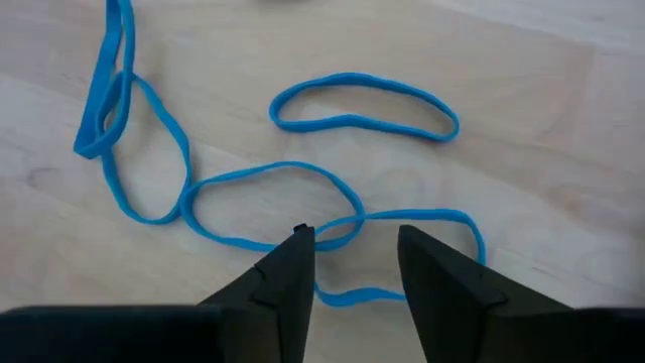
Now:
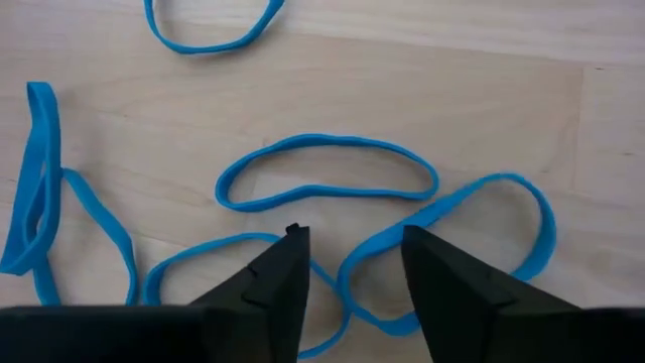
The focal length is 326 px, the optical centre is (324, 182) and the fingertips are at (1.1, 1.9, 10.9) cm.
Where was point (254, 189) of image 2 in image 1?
[302, 112]
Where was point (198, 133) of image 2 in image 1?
[256, 61]
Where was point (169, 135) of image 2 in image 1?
[230, 60]
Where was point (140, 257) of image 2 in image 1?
[195, 160]
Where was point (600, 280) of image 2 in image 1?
[575, 221]
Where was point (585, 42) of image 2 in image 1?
[598, 30]
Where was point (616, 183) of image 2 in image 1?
[602, 149]
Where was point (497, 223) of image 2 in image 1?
[502, 168]
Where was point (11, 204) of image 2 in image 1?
[84, 100]
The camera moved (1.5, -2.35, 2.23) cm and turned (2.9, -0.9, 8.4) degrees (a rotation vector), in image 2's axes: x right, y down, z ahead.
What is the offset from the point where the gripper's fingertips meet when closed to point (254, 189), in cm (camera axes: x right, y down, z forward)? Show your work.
Match in image 1: (302, 112)
Lens distortion: small
Corrected for the turn = (302, 112) rotated by (-2.9, 0.9, -8.4) degrees = (299, 133)
Parallax in y = 133 - 189 = -56 px
Pixels from centre = 133 - 182 = -49 px
Depth = (focal length * move down - pixels from centre * move ahead) / parallax = (326 * (-2.35) - (-49) * 2.23) / (-56) = (-766.1 - (-109.27)) / (-56) = -656.83 / (-56) = 11.7 cm
Right of the camera = (x - centre x) * depth / focal length = (254 - 324) * 11.7 / 326 = -2.5 cm
Down from the camera = (y - centre y) * depth / focal length = (189 - 182) * 11.7 / 326 = 0.3 cm
Offset = (right, down, depth) - fingertips = (-2.5, 0.3, 11.7) - (1.1, 1.9, 10.9) = (-3.6, -1.6, 0.8) cm
Is that point where the fingertips would close? maybe
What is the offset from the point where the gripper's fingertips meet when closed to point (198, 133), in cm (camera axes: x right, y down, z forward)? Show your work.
Match in image 1: (256, 61)
Lens distortion: small
Corrected for the turn = (256, 61) rotated by (-2.9, 0.9, -8.4) degrees = (247, 90)
Parallax in x = 247 - 198 = 49 px
Pixels from centre = 247 - 324 = -77 px
Depth = (focal length * move right - pixels from centre * move ahead) / parallax = (326 * 1.5 - (-77) * 2.23) / 49 = (489 - (-171.71)) / 49 = 660.71 / 49 = 13.5 cm
Right of the camera = (x - centre x) * depth / focal length = (198 - 324) * 13.5 / 326 = -5.2 cm
Down from the camera = (y - centre y) * depth / focal length = (133 - 182) * 13.5 / 326 = -2.0 cm
Offset = (right, down, depth) - fingertips = (-5.2, -2.0, 13.5) - (1.1, 1.9, 10.9) = (-6.3, -3.9, 2.6) cm
Is that point where the fingertips would close? no
